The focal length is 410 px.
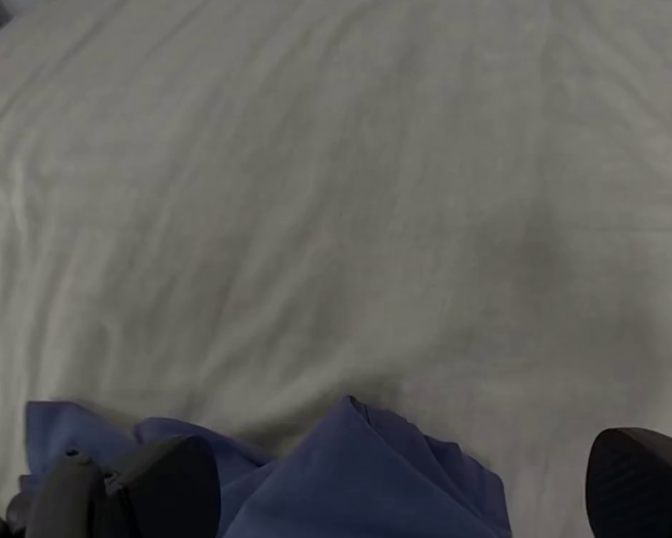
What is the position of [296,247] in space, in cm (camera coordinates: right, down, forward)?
(-2.1, -1.1, 21.6)

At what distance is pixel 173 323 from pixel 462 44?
0.911 feet

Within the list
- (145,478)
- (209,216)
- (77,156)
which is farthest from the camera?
(77,156)

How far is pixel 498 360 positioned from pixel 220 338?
13.4 cm

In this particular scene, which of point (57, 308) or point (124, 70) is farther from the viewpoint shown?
point (124, 70)

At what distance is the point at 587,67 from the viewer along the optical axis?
0.758ft

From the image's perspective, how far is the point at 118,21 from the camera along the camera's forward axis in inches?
18.93

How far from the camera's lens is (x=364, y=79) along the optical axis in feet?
0.890

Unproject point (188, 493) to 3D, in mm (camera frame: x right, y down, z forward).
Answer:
(-38, 55, 88)

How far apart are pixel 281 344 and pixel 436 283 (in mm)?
79

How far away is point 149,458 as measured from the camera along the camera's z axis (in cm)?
8.2

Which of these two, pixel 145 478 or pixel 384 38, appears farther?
pixel 384 38

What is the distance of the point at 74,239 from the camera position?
0.267 meters

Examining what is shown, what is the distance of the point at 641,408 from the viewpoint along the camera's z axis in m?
0.135

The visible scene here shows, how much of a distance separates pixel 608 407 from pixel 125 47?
1.872 feet

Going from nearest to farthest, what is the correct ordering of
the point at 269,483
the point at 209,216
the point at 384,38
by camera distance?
the point at 269,483
the point at 209,216
the point at 384,38

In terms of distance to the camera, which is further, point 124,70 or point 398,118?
point 124,70

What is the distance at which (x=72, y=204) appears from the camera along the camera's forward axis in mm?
287

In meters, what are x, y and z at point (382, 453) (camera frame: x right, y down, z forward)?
(0.016, 0.073, 0.151)

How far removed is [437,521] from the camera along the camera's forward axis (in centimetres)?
13.4

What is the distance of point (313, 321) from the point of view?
0.195 m

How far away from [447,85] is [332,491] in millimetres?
248

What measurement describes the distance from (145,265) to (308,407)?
13.6cm
